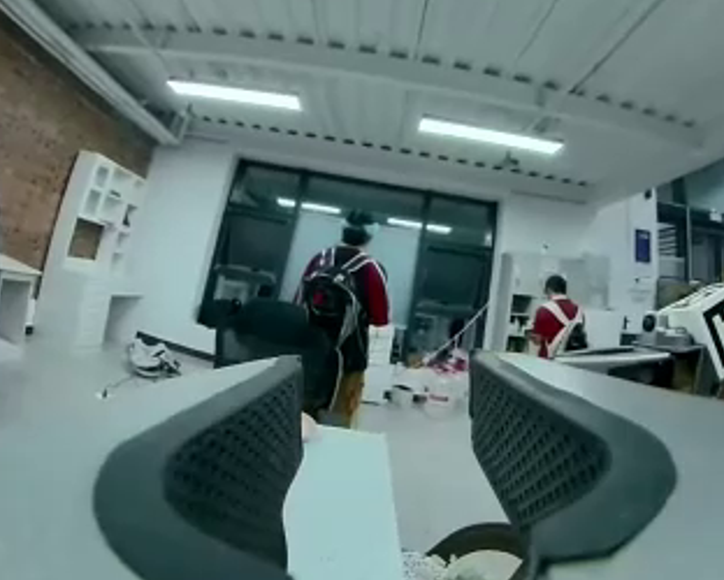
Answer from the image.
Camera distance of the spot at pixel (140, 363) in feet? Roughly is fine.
The camera is 10 ft from the spot at pixel (140, 363).

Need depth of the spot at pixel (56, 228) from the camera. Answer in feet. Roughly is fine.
It's roughly 10 ft from the lens.

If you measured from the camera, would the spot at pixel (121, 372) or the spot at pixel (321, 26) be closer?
The spot at pixel (321, 26) is nearer.

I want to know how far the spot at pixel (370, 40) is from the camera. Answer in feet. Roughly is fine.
Depth: 7 ft.

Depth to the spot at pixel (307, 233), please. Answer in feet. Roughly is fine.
15 ft, roughly.

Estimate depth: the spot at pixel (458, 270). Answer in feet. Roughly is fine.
About 15 ft.

